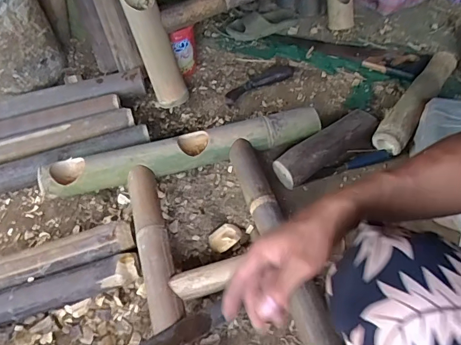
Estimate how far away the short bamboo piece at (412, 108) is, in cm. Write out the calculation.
Edges: (445, 51), (383, 150)
Real size across the line of sight: about 29.9 cm
Size in the image = sqrt((445 - 383)^2 + (150 - 51)^2) = 117 px
Focal length: about 410 px
Depth = focal length * real size / size in the image = 410 * 29.9 / 117 = 104.8 cm
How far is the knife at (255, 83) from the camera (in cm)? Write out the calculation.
Edges: (225, 99), (292, 66)
Real size across the line of sight: about 20.8 cm
Size in the image = sqrt((292 - 225)^2 + (99 - 66)^2) = 75 px
Depth = focal length * real size / size in the image = 410 * 20.8 / 75 = 113.7 cm
